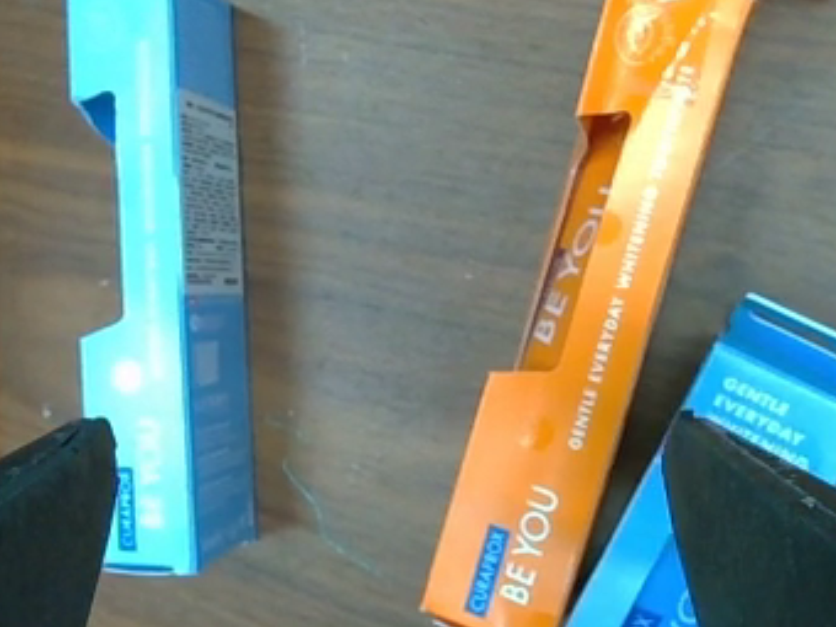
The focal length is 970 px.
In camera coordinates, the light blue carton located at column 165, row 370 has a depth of 25.2 cm.
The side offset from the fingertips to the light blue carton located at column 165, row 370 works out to 5.8 cm to the left.
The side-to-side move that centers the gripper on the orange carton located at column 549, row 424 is 3.6 cm to the right.
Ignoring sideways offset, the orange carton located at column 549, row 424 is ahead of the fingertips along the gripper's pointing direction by 4.2 cm.
